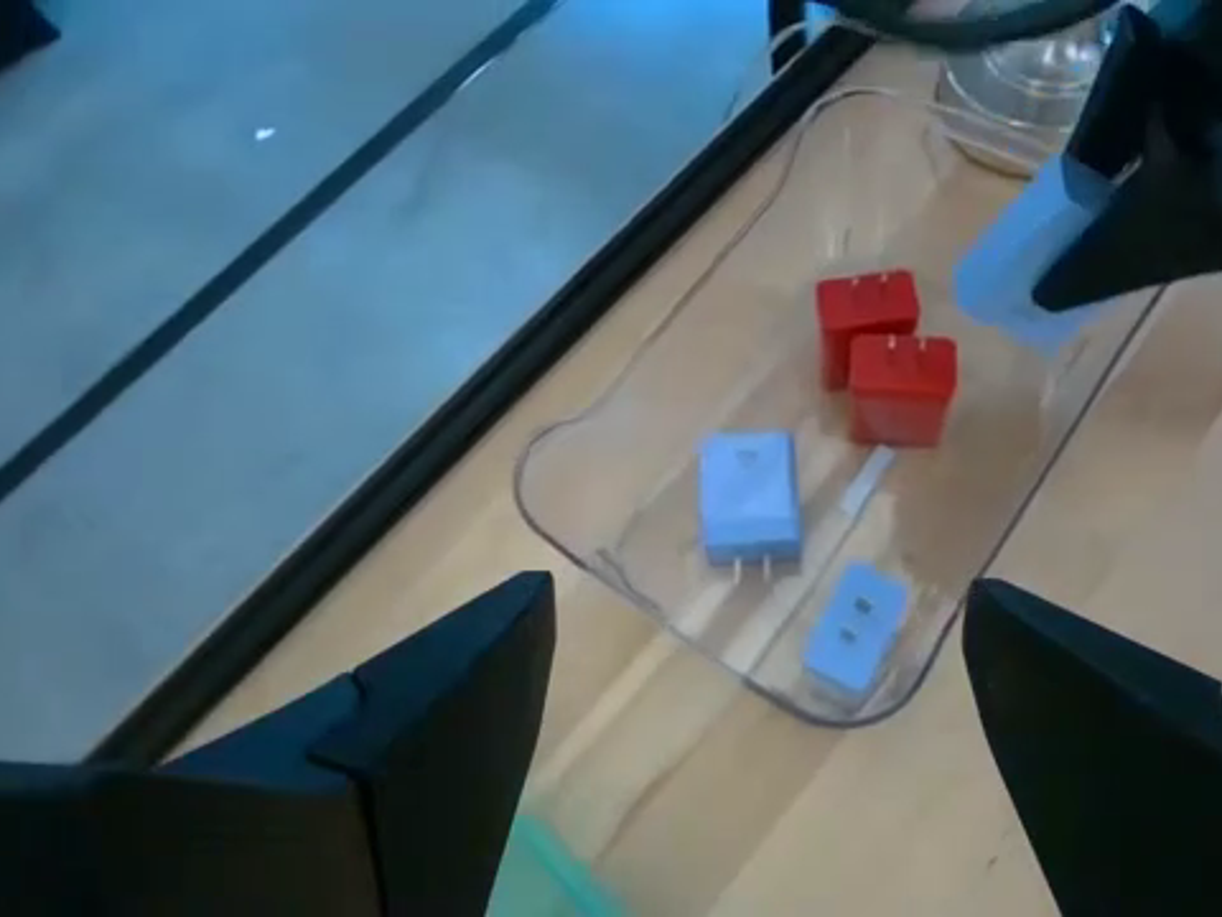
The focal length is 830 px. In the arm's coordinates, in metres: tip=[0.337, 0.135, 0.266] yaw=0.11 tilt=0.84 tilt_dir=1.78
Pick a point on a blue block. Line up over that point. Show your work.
Blue block: at (749, 459)
Spot straight below the gripper: (778, 808)
Offset right in the image ~ -0.005 m
Offset up in the image ~ 0.148 m
Image right, in the arm's axes = (cos(yaw), sin(yaw)) = (cos(0.11), sin(0.11)) = (0.994, 0.110)
Image up, in the arm's axes = (-sin(yaw), cos(yaw)) = (-0.110, 0.994)
Move = offset right * image right + offset up * image up = -0.005 * (0.994, 0.110) + 0.148 * (-0.110, 0.994) = (-0.021, 0.147) m
Goal = tip + move = (0.337, 0.135) + (-0.021, 0.147) = (0.316, 0.282) m
Length of the move = sqrt((-0.021)**2 + 0.147**2) = 0.148 m
Lined up to begin with (within 0.02 m)? 0.148 >= 0.02, so no
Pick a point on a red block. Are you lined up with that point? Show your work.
Red block: at (866, 304)
Spot straight below the gripper: (778, 808)
Offset right in the image ~ 0.053 m
Offset up in the image ~ 0.206 m
Image right, in the arm's axes = (cos(yaw), sin(yaw)) = (cos(0.11), sin(0.11)) = (0.994, 0.110)
Image up, in the arm's axes = (-sin(yaw), cos(yaw)) = (-0.110, 0.994)
Move = offset right * image right + offset up * image up = 0.053 * (0.994, 0.110) + 0.206 * (-0.110, 0.994) = (0.030, 0.211) m
Goal = tip + move = (0.337, 0.135) + (0.030, 0.211) = (0.367, 0.346) m
Length of the move = sqrt(0.030**2 + 0.211**2) = 0.213 m
Lined up (within 0.02 m)? 0.213 >= 0.02, so no
